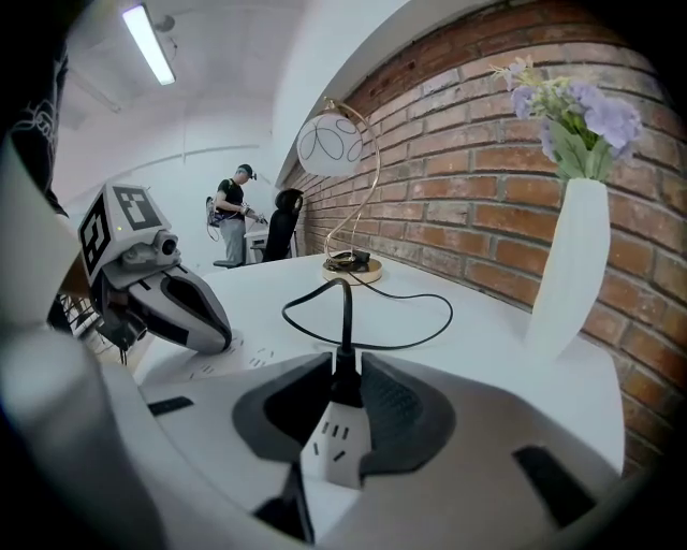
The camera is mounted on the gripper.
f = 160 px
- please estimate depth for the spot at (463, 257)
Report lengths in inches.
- Around 13 inches.
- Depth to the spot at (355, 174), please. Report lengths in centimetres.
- Roughly 62 centimetres from the viewpoint.
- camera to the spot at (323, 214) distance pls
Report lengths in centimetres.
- That's 101 centimetres.
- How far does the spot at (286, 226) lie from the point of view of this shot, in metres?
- 1.11 metres from the camera.
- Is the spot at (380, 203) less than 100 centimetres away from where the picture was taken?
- Yep.
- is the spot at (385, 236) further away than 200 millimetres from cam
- Yep.
